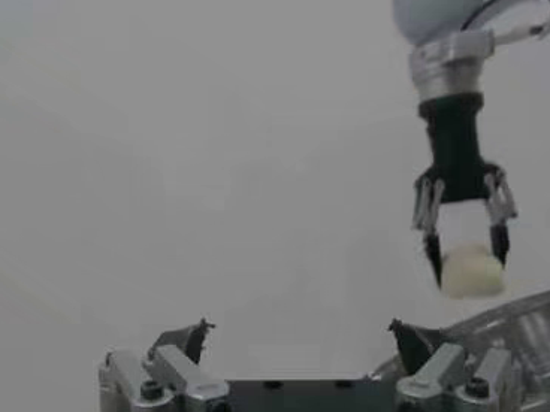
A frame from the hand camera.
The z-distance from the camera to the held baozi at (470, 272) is 47 centimetres.
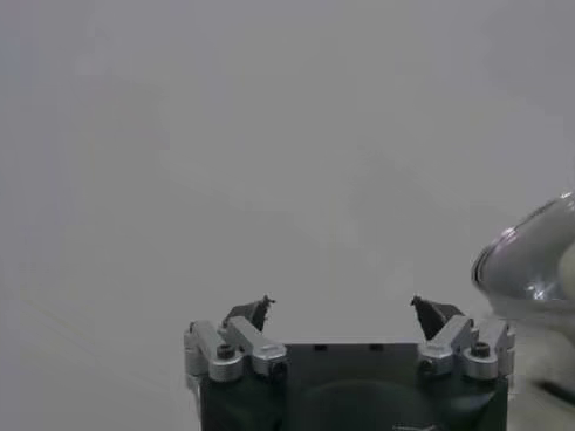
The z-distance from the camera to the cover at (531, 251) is 35 centimetres.
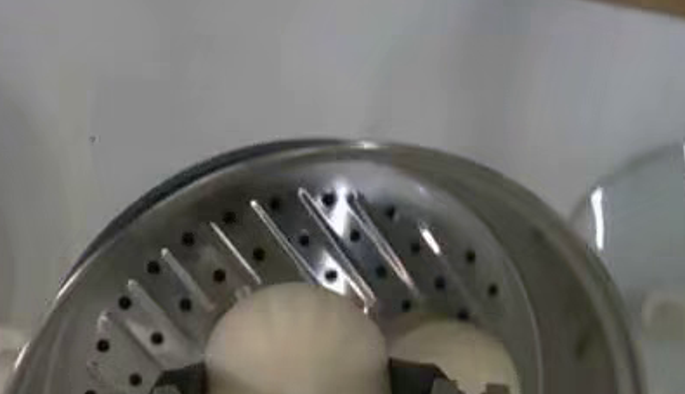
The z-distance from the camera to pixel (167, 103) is 41 centimetres.
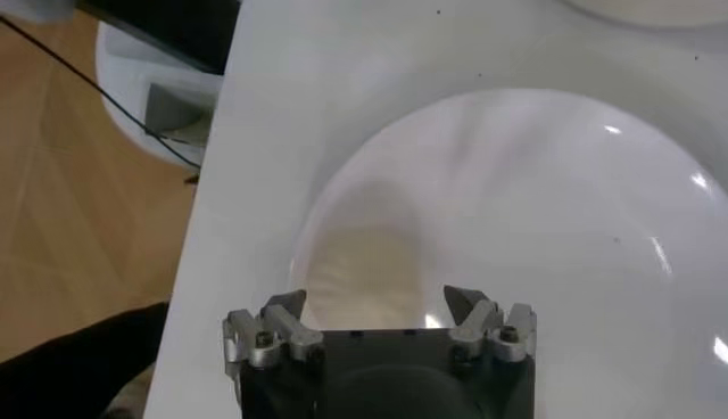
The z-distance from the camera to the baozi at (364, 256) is 28 centimetres.
